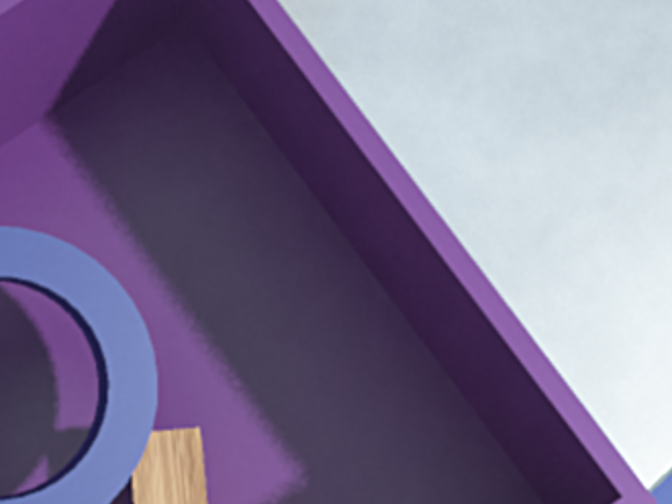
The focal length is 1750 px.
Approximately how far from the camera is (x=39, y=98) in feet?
2.183

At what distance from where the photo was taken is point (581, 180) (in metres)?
0.695

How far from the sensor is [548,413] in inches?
22.30

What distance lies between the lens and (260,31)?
0.592 meters

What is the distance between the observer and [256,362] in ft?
2.197

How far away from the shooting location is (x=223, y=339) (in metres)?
0.671

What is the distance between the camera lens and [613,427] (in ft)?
2.211

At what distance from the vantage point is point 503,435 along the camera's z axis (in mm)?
650

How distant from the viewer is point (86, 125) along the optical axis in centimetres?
68.7
